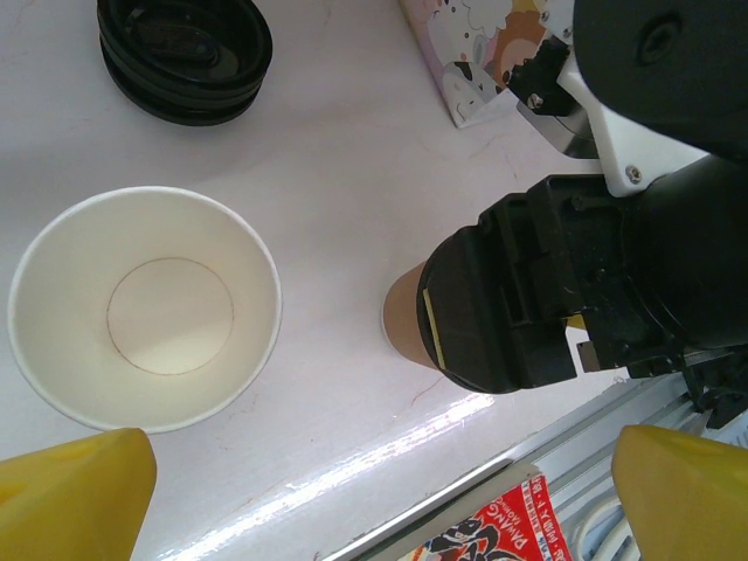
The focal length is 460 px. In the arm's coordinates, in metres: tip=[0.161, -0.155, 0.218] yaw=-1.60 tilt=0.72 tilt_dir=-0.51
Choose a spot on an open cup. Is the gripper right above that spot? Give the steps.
Open cup: at (145, 310)
Where the gripper would land: (257, 391)
Offset right in the picture ≈ -0.062 m
Offset up in the picture ≈ 0.045 m
Picture right, in the arm's axes = (cos(yaw), sin(yaw)) = (cos(-1.60), sin(-1.60)) = (-0.029, -1.000)
Picture up, in the arm's axes = (-sin(yaw), cos(yaw)) = (1.000, -0.029)
Move = offset right · picture right + offset up · picture up = -0.062 · (-0.029, -1.000) + 0.045 · (1.000, -0.029) = (0.047, 0.061) m
Target = tip + move = (0.161, -0.155) + (0.047, 0.061) = (0.208, -0.094) m
Length of the move = √(0.047² + 0.061²) = 0.077 m
Lined up (within 0.02 m)? 0.077 ≥ 0.02, so no
